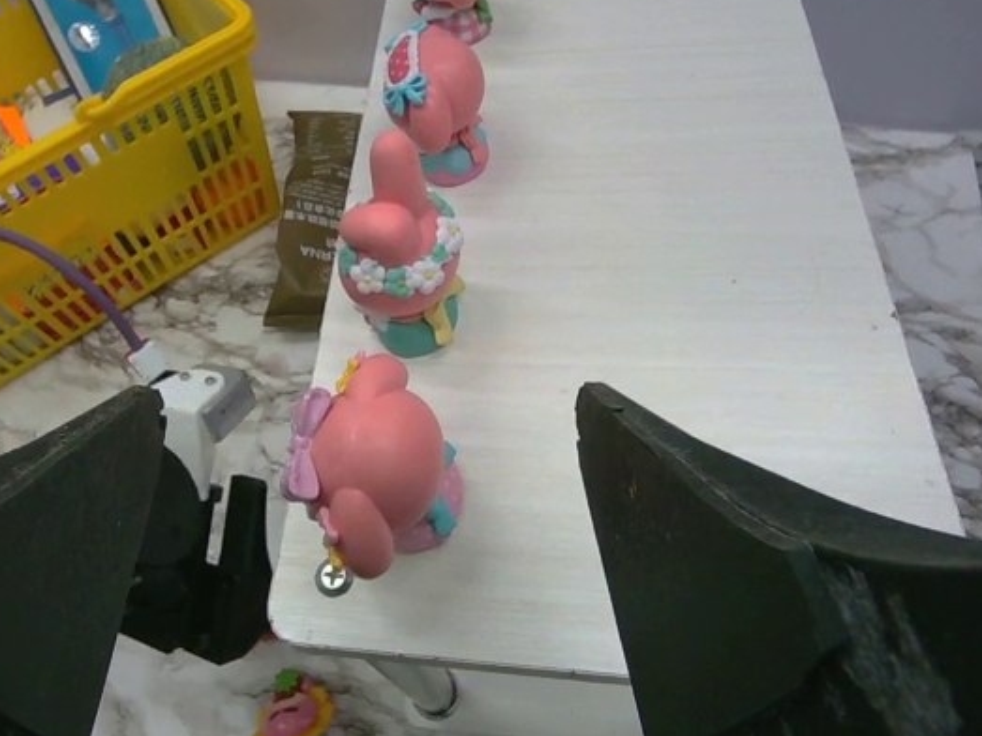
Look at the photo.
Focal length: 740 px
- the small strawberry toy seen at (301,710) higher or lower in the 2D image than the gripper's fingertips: lower
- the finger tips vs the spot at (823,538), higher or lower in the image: higher
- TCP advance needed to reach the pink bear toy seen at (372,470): 0.7 centimetres
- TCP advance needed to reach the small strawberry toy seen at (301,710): 2.5 centimetres
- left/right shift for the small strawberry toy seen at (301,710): 5.5 centimetres left
